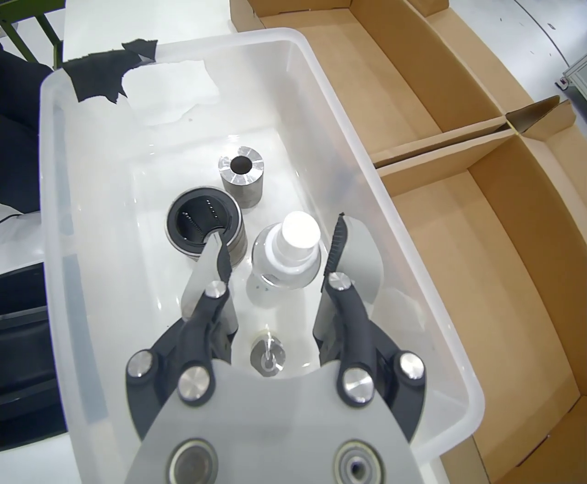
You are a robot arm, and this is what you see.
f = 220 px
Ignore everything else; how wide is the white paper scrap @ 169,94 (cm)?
4.8 centimetres
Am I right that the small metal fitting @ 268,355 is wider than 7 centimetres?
nope
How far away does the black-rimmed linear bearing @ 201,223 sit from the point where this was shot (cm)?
18.6 centimetres
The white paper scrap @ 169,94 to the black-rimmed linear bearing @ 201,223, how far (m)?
0.113 metres
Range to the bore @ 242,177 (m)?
0.180 metres
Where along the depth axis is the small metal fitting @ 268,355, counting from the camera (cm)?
18.6 centimetres
